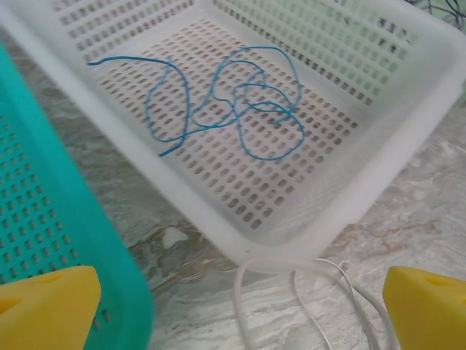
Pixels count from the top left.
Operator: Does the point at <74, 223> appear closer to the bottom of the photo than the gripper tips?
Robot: no
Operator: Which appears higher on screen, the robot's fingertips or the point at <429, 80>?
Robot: the point at <429, 80>
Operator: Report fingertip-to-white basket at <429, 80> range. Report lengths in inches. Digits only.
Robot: 9.3
